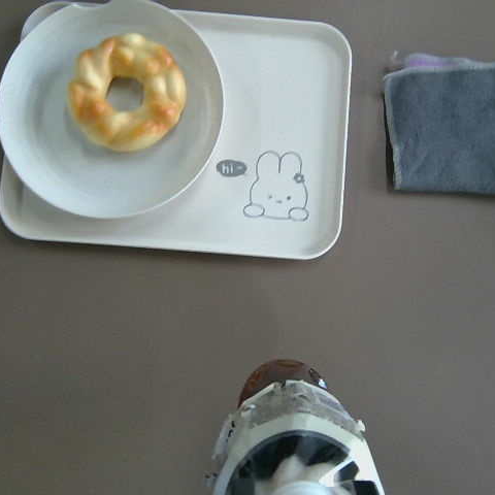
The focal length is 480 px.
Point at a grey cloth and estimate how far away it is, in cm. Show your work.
Location: (457, 110)
Edges: (455, 192), (457, 58)
Span in pixels = sqrt((457 - 455)^2 + (192 - 58)^2) = 134 px
True span: about 12.8 cm
Depth = focal length * true span / span in pixels = 480 * 12.8 / 134 = 45.9 cm
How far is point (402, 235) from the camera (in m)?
0.439
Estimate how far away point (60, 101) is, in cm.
44.0
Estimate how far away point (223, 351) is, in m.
0.424
